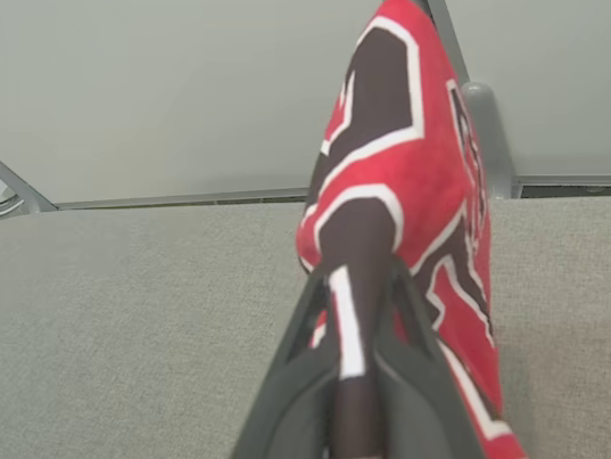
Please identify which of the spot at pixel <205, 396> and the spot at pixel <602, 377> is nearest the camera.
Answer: The spot at pixel <602, 377>
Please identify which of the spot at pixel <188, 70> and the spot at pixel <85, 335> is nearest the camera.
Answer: The spot at pixel <85, 335>
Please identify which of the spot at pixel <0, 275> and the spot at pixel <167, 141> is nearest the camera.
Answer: The spot at pixel <0, 275>
